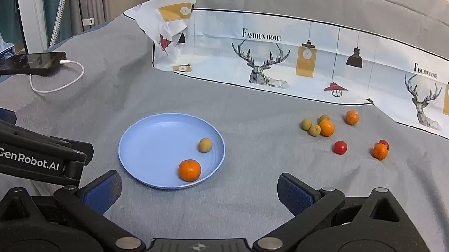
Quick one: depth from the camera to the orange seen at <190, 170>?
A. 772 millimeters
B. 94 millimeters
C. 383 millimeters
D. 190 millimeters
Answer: C
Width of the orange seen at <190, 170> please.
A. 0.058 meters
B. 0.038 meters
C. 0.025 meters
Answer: B
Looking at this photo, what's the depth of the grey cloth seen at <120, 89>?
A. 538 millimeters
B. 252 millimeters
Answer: A
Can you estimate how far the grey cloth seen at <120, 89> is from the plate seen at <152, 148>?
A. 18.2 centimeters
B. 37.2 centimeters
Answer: A
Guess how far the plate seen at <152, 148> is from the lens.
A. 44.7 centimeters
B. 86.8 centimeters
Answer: A
